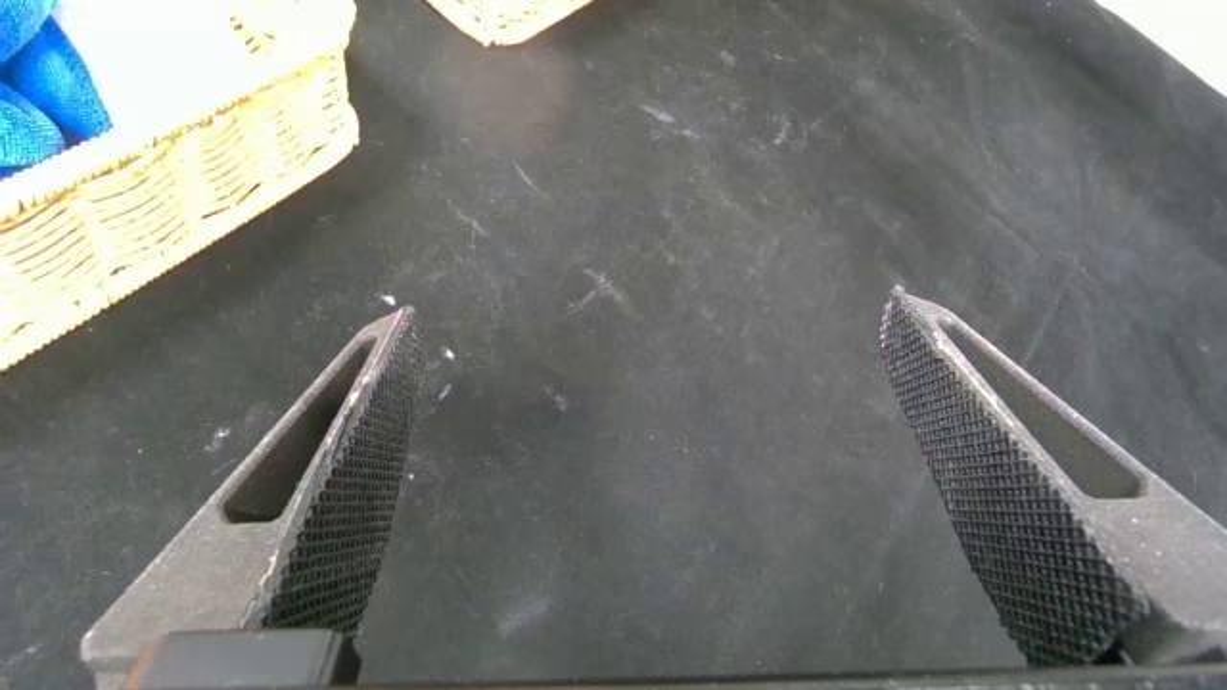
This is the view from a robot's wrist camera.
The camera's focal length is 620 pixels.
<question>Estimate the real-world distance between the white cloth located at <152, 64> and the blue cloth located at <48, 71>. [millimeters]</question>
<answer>77 millimeters</answer>
